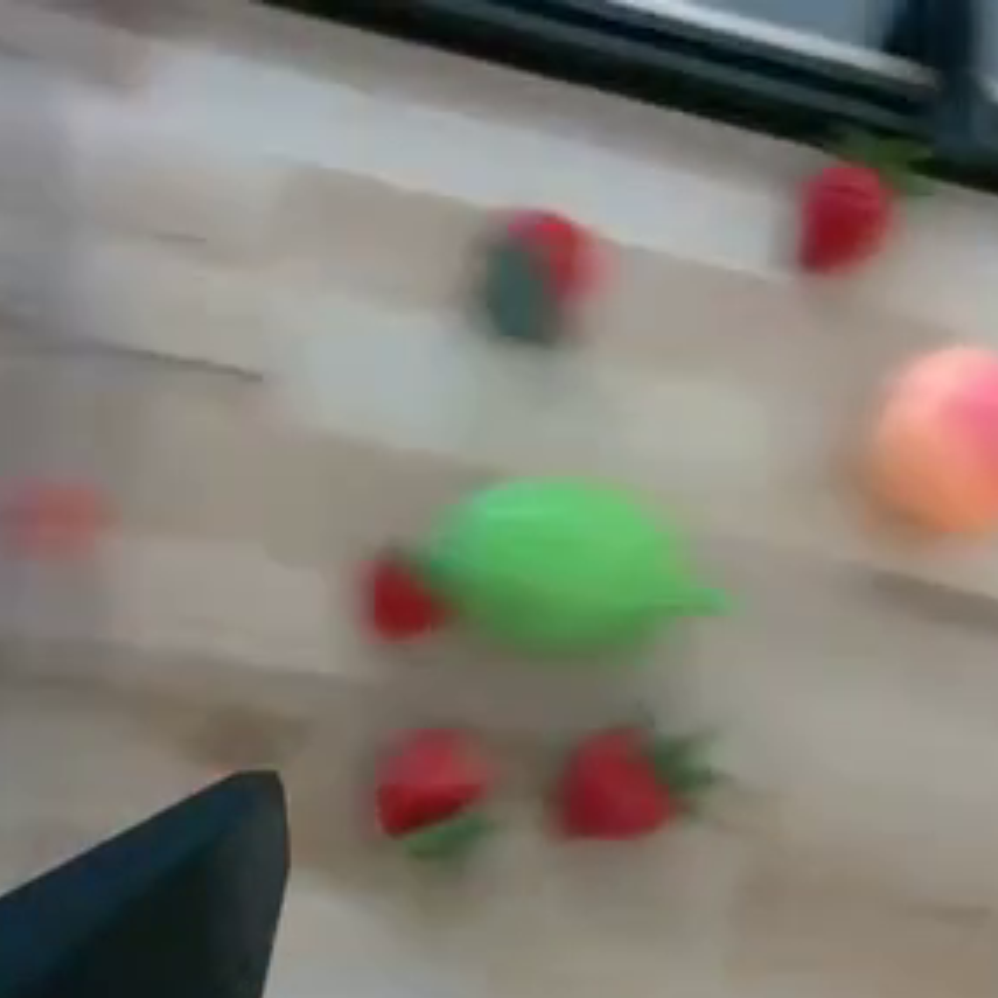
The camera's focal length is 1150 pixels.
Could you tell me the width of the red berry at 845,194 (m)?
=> 0.027 m.
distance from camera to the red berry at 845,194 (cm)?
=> 35.6 cm.
